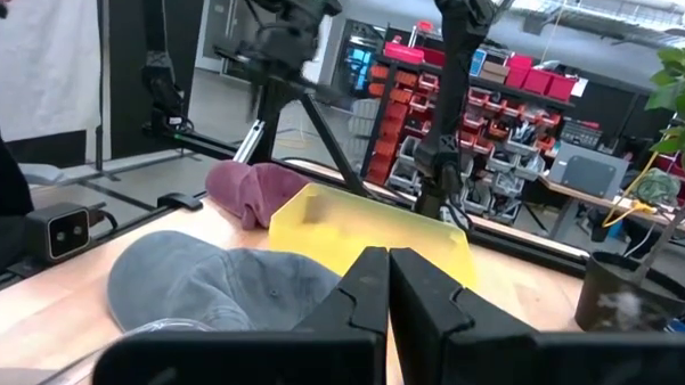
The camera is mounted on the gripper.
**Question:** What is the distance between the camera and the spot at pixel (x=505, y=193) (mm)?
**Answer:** about 1918 mm

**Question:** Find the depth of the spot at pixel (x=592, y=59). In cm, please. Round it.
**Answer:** about 339 cm

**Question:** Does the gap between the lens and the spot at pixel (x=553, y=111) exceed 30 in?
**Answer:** yep

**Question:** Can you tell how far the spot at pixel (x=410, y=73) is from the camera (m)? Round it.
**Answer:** about 2.13 m

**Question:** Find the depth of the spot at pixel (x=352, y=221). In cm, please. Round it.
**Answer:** about 57 cm

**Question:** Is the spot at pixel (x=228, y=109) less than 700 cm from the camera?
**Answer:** yep

